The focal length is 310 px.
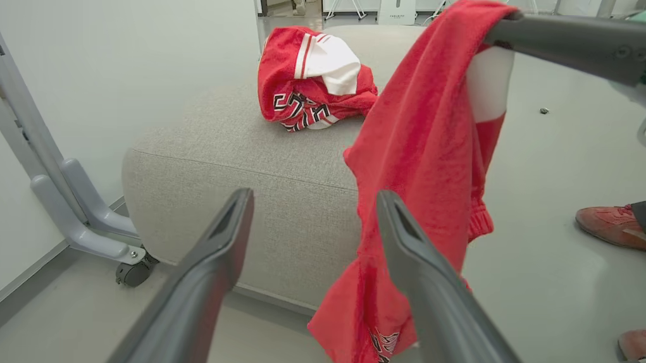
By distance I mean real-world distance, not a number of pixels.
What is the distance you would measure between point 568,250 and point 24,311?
1.17 meters

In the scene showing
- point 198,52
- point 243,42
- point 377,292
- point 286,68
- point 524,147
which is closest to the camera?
point 377,292

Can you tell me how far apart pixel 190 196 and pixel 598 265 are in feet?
2.71

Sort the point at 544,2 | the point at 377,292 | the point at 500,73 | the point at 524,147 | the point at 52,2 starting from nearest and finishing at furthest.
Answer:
1. the point at 500,73
2. the point at 377,292
3. the point at 52,2
4. the point at 524,147
5. the point at 544,2

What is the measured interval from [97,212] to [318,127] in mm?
593

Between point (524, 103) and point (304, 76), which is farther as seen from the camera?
point (524, 103)

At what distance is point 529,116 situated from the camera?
4.247 feet

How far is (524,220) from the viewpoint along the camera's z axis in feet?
2.61

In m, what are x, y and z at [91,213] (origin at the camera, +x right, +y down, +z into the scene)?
(-0.532, 0.074, 0.675)

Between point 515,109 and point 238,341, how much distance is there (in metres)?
1.40

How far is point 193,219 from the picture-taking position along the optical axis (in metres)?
0.45

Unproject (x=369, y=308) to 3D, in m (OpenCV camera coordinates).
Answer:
(0.040, 0.108, 0.266)

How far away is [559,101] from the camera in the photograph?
142.8 centimetres

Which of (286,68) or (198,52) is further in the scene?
(198,52)

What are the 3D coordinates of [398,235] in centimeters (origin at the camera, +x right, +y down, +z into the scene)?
(2.1, 1.5, 8.7)

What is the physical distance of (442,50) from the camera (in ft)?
0.49

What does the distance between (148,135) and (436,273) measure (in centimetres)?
52.8

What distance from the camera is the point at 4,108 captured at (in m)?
0.51

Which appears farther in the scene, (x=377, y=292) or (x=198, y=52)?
(x=198, y=52)

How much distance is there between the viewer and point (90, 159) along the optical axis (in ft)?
2.23

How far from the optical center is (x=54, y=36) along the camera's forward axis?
569mm

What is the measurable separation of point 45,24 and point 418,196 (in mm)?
765

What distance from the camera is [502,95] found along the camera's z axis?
16.0 centimetres
